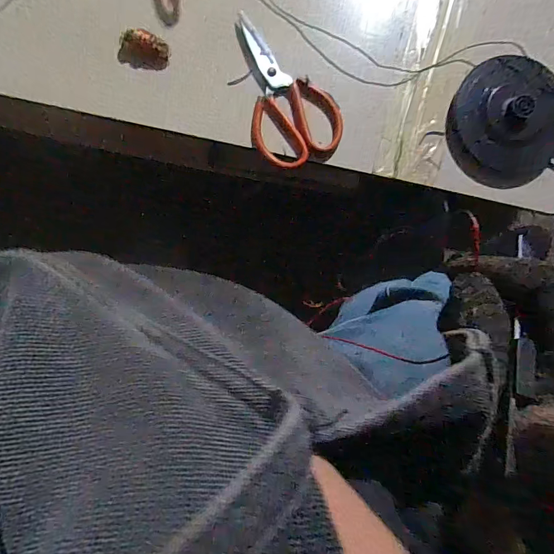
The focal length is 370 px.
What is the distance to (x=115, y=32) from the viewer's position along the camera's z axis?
0.459 m

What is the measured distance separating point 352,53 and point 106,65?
306 mm

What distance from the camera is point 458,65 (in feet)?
1.542

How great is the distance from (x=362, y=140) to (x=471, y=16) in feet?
0.658

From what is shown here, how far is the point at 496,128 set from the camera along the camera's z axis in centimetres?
46.4

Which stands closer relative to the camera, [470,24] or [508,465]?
[508,465]

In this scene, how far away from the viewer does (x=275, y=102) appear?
0.464 m

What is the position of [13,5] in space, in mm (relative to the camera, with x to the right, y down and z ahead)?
(-323, -331, 450)

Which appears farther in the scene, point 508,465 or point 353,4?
point 353,4

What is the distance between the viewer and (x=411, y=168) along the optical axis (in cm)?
47.0

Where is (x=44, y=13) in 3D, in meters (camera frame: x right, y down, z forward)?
(-0.285, -0.322, 0.454)

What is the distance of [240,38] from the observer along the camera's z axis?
0.462 m

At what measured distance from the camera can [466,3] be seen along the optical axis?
0.483 metres

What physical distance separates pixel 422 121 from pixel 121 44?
376 millimetres

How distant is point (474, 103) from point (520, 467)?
18.34 inches

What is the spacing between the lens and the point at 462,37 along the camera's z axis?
1.569 feet

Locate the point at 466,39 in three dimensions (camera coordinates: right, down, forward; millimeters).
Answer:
(229, -289, 479)

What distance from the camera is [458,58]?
0.472 metres

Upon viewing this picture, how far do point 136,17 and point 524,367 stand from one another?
0.539 meters

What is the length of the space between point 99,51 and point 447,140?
1.455ft

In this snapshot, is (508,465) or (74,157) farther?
(74,157)
